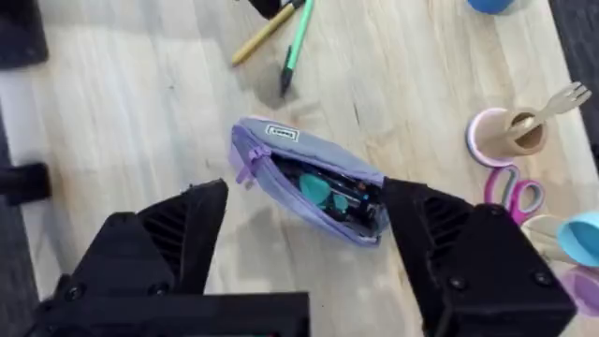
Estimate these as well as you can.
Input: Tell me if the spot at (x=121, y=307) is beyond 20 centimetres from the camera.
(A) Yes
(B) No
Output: (B)
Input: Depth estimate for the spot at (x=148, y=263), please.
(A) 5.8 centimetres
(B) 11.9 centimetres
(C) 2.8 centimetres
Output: (B)
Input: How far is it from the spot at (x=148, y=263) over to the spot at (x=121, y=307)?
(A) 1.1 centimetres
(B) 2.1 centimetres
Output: (B)
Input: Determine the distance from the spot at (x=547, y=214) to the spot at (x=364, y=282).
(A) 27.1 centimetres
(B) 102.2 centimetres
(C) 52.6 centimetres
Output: (A)
